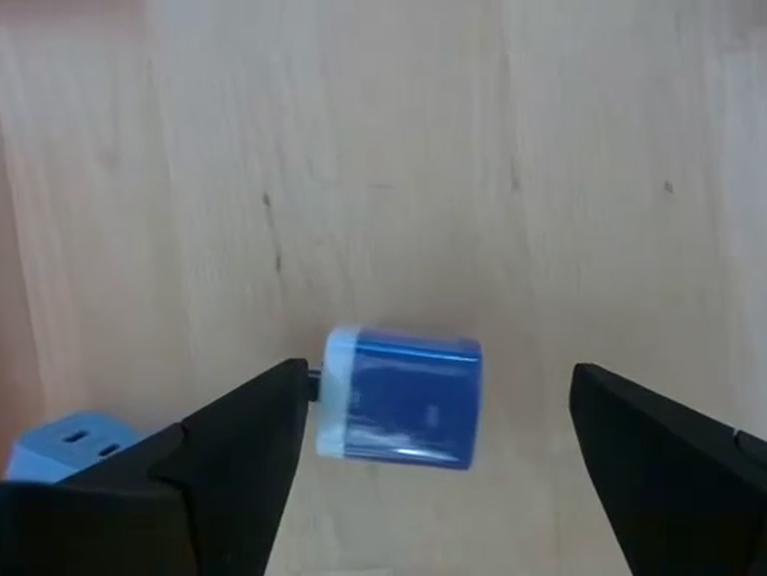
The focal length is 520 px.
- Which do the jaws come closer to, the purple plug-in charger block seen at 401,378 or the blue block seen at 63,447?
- the purple plug-in charger block
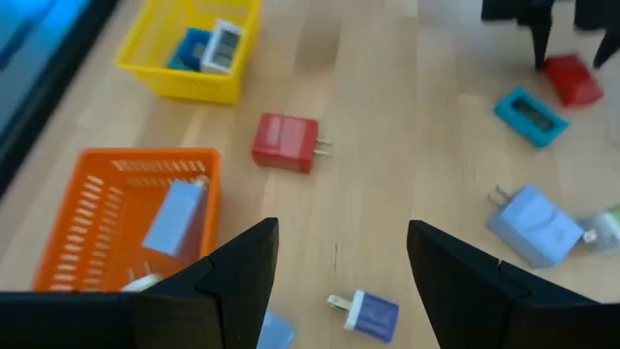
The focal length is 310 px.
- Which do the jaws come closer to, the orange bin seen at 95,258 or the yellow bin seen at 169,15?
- the orange bin
